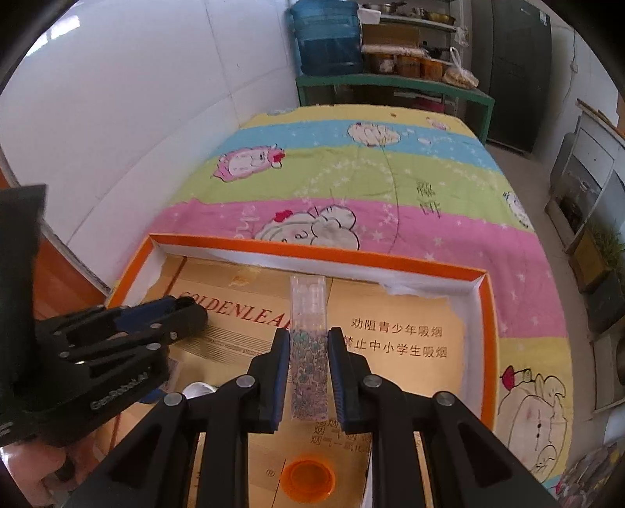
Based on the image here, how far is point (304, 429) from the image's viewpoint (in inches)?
4.80

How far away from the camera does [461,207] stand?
0.713 ft

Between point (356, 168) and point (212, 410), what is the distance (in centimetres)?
28.7

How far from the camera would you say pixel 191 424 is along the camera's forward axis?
0.061 meters

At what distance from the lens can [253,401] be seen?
0.073m

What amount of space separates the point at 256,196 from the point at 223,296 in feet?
0.435

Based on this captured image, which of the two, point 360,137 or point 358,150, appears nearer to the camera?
point 358,150

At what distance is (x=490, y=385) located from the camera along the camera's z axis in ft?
0.320

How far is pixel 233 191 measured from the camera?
278mm

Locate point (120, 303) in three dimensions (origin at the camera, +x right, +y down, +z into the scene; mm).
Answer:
(-180, 29, 173)

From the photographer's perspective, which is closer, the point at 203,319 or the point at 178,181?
the point at 203,319

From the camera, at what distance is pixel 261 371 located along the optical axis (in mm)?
87

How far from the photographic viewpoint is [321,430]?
121mm

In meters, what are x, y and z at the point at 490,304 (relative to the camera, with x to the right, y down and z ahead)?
(0.116, 0.020, 0.121)

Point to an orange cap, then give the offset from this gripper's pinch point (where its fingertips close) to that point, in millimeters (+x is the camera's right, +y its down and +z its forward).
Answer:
(308,478), offset (-3, 84, -27)

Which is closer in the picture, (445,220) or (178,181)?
(445,220)

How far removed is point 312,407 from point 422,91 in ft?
6.452

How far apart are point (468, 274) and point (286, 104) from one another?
839 millimetres

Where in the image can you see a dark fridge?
[512, 58]

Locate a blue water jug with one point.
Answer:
[326, 35]

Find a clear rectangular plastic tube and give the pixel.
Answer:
[308, 344]
